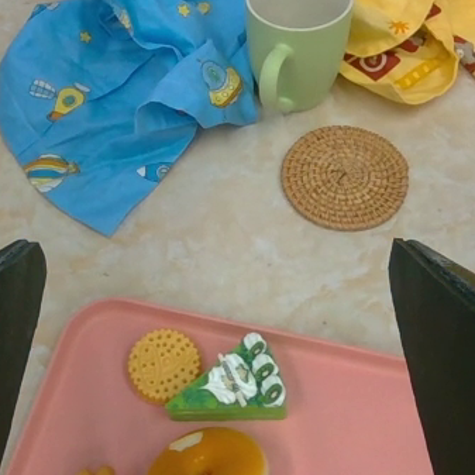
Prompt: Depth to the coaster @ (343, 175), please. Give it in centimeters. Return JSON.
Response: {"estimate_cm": 48}

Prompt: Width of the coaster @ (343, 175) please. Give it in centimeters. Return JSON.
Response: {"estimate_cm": 10}

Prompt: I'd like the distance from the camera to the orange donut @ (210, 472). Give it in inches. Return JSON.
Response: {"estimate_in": 13}

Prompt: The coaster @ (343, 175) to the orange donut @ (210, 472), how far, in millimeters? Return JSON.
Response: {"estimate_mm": 244}

